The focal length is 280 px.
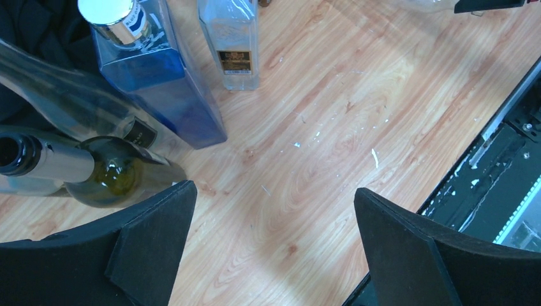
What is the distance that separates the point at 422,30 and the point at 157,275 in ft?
1.97

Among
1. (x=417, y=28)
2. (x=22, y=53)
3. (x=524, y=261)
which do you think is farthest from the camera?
(x=417, y=28)

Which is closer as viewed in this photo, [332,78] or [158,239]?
[158,239]

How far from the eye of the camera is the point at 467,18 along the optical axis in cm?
52.9

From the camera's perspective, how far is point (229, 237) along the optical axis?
0.45m

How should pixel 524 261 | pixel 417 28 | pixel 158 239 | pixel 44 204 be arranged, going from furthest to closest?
pixel 417 28
pixel 44 204
pixel 158 239
pixel 524 261

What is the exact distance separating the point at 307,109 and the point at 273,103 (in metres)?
0.06

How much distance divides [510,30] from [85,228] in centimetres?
72.9

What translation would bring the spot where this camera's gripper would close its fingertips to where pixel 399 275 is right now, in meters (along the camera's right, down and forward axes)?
(0.043, 0.022, -0.056)

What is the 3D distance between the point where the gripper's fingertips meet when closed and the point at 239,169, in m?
0.32

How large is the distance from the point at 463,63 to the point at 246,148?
17.16 inches

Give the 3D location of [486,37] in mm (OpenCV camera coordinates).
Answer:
(406, -227, 523)

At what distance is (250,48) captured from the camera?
35.2 centimetres

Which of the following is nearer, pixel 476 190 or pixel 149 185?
pixel 149 185

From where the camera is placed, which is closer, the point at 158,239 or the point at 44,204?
the point at 158,239

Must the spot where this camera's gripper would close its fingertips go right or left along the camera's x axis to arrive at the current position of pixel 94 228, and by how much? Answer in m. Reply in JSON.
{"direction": "left", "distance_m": 0.054}

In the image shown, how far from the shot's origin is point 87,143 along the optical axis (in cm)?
25.7

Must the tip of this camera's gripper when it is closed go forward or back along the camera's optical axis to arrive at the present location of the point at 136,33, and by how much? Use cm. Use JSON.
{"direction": "forward", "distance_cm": 3.5}

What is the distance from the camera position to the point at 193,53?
0.50 metres

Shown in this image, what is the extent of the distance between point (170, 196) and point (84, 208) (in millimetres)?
427

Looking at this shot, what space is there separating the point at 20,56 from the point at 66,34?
8.95 inches

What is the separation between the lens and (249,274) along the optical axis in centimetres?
43.8

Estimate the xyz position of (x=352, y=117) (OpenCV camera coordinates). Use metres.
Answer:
(0.136, -0.068, 0.487)

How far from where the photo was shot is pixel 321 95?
492mm

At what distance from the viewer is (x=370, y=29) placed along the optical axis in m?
0.52

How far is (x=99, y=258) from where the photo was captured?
2.78 inches

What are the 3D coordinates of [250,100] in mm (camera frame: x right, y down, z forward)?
(-44, -98, 486)
